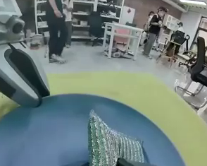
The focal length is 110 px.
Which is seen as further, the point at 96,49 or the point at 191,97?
the point at 96,49

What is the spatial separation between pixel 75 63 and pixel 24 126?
229.0cm

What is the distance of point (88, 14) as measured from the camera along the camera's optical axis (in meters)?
3.704

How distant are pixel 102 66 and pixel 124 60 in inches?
30.71

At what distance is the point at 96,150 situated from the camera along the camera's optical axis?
8.7cm

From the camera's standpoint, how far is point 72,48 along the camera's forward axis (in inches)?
127.87

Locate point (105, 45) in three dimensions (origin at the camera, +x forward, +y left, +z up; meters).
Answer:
(3.334, -0.072, 1.162)

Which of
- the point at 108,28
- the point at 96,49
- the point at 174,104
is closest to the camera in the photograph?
the point at 174,104

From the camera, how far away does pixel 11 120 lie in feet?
0.363

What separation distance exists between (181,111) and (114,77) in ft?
0.630

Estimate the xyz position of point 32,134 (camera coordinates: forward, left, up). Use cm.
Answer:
(11.9, 10.0, -6.6)

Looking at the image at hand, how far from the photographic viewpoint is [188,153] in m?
0.118

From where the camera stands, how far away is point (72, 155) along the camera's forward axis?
111 mm

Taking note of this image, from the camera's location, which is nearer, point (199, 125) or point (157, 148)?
point (157, 148)

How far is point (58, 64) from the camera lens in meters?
2.226

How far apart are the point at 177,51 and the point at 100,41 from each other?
9.073ft

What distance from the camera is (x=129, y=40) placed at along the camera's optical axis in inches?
128.56
